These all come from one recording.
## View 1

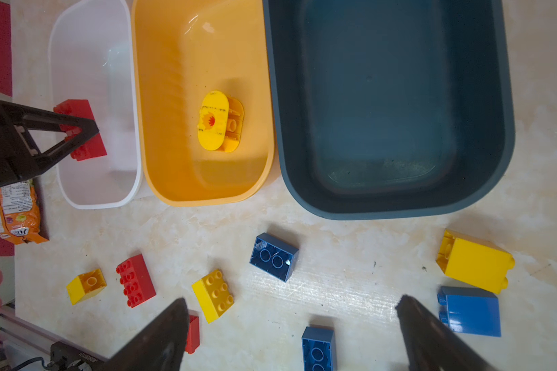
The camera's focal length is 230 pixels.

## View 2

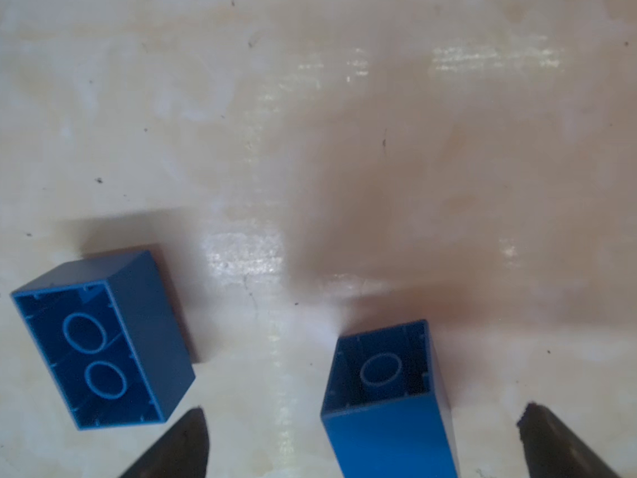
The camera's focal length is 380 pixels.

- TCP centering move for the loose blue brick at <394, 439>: Right by 1 centimeter, down by 1 centimeter.
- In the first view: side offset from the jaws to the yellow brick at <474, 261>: Right by 15 centimeters.
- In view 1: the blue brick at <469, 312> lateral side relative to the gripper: Right.
